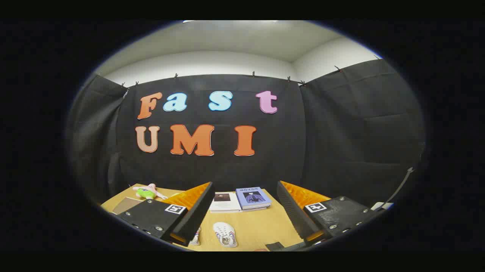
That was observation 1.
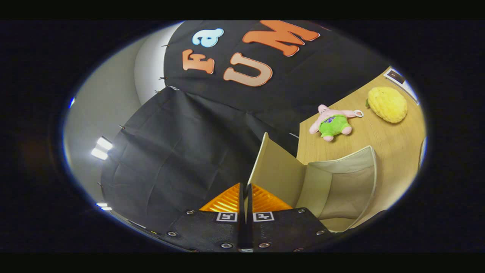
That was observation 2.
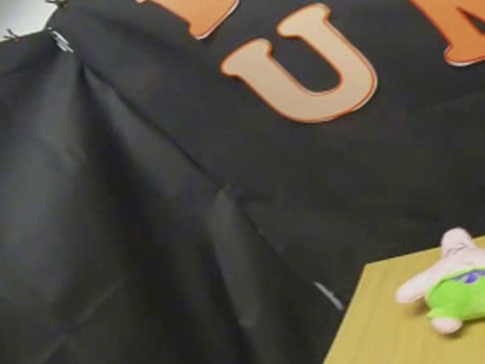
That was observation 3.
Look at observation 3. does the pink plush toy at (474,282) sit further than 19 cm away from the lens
yes

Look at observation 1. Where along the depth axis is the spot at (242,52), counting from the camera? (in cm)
107.8 cm

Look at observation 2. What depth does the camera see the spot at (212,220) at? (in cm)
6.5 cm

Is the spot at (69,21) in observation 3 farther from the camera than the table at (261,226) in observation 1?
yes

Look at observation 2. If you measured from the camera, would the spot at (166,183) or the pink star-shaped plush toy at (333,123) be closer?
the pink star-shaped plush toy at (333,123)

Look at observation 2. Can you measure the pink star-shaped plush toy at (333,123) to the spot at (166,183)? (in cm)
89.9 cm

